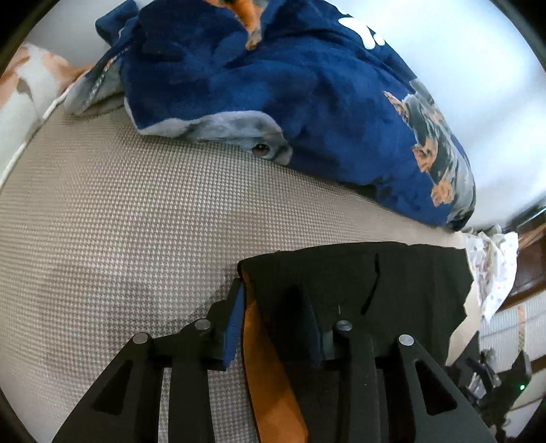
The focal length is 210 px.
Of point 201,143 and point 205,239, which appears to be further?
point 201,143

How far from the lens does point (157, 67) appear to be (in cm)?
8.2

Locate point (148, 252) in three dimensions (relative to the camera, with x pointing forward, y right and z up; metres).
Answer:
(0.099, -0.067, -0.012)

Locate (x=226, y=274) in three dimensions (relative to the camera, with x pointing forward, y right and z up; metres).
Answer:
(0.117, -0.027, -0.026)

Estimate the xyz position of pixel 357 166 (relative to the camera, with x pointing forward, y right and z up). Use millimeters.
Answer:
(186, 82, 62)

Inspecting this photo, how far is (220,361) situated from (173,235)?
75 millimetres

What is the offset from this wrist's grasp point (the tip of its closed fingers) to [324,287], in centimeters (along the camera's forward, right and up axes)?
(1.3, 3.7, -0.6)

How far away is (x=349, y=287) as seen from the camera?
0.16 meters

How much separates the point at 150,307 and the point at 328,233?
14.3 cm

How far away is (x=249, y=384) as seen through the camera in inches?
3.71

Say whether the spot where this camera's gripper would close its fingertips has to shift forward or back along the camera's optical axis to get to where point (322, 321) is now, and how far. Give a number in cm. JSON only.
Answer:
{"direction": "back", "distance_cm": 5.0}

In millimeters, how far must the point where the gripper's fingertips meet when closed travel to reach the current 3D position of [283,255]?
20

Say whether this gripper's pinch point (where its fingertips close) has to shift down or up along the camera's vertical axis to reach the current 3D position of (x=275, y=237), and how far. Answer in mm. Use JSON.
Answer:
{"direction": "up", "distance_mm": 29}

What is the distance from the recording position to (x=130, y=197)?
0.10 meters

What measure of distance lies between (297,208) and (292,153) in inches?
1.86

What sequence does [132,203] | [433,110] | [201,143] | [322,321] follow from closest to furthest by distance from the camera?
1. [322,321]
2. [132,203]
3. [201,143]
4. [433,110]

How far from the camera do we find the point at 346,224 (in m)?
0.19

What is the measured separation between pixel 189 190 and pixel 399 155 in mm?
213

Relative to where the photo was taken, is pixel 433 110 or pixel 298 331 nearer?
pixel 298 331

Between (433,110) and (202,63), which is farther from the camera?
(433,110)

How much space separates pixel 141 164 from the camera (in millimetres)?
113

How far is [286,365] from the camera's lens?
0.10 meters

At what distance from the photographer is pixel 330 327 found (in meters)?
0.08

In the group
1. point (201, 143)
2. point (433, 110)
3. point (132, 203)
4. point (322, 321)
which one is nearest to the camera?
point (322, 321)

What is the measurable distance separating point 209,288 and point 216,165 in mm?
86

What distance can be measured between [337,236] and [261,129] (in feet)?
0.36

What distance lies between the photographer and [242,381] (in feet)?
0.31
